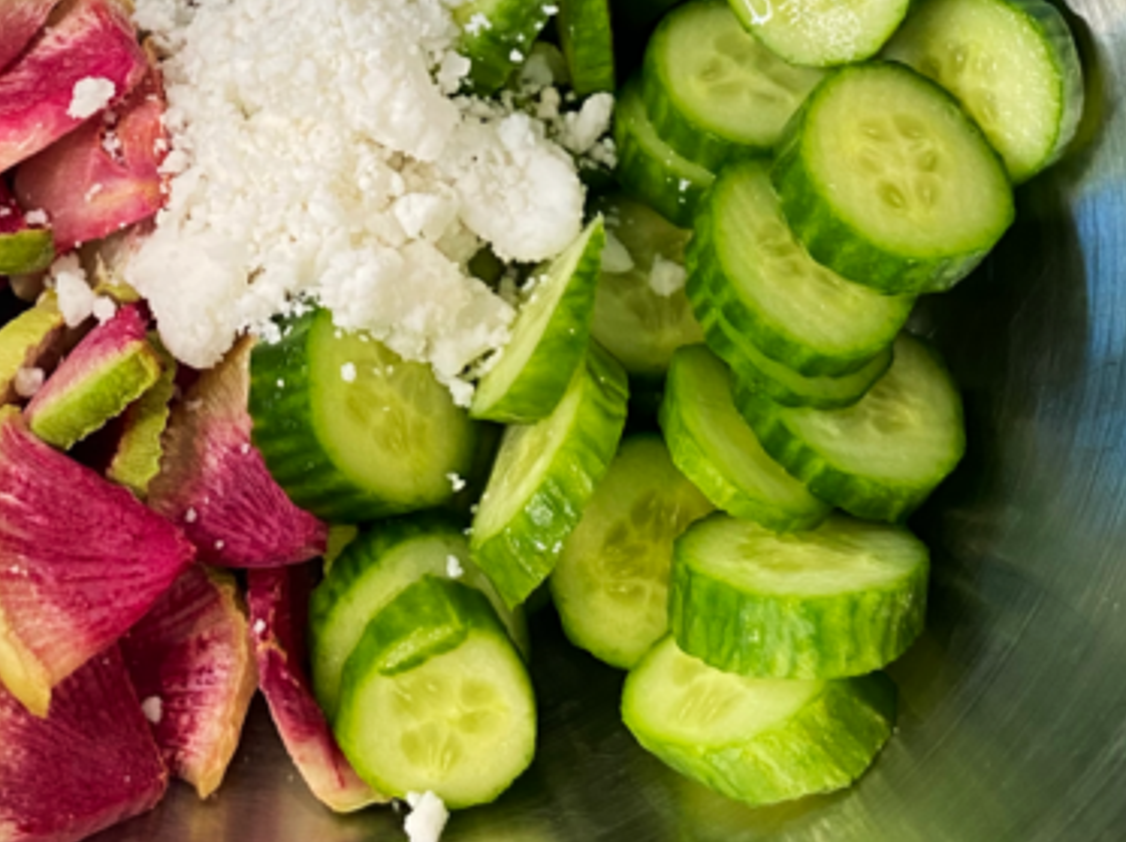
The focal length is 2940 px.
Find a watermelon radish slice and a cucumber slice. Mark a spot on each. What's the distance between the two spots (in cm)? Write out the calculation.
Watermelon radish slice: pixel (55, 556), depth ≈ 38.2 cm
Cucumber slice: pixel (756, 728), depth ≈ 36.4 cm
Offset in the image plane ≈ 9.0 cm
Depth offset = 38.2 - 36.4 = 1.8 cm
Straight-line distance = √(offset in the image plane² + depth offset²) = √(9.0² + 1.8²) = 9.2 cm
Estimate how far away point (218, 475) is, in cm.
39.8
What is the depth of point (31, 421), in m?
0.394
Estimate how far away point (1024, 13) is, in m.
0.389
